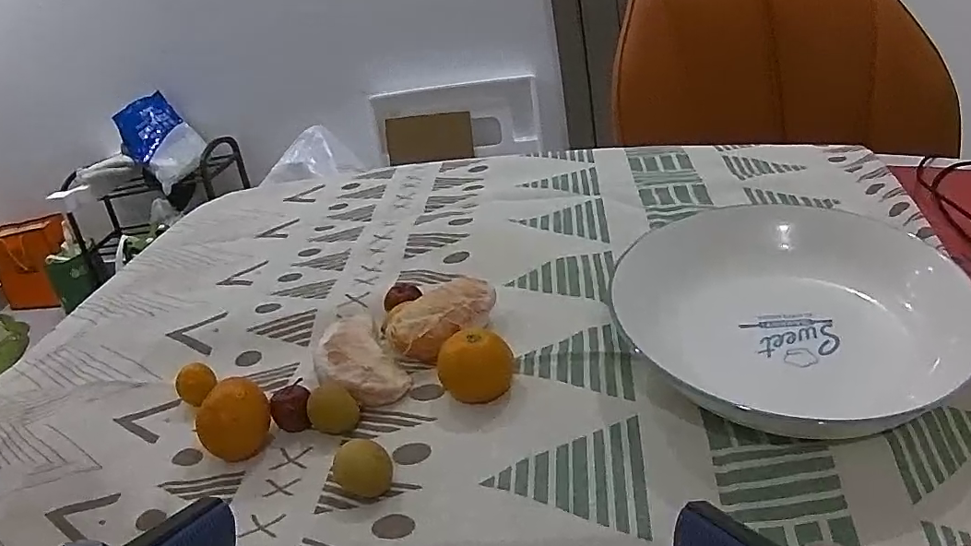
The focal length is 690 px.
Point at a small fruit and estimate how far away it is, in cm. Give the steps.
Pixel: (361, 465)
Endpoints: (331, 469), (393, 469)
Apparent size = 393 - 331 = 62 px
Physical size ~ 2.9 cm
Depth = focal length * physical size / apparent size = 690 * 2.9 / 62 = 32.3 cm
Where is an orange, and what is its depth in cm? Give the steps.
Pixel: (474, 365)
Endpoints: (437, 366), (514, 366)
Apparent size = 514 - 437 = 77 px
Physical size ~ 3.9 cm
Depth = focal length * physical size / apparent size = 690 * 3.9 / 77 = 34.9 cm
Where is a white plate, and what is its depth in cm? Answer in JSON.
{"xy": [807, 324], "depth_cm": 34.9}
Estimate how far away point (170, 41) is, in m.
1.859
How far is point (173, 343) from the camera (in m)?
0.451
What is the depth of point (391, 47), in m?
1.780
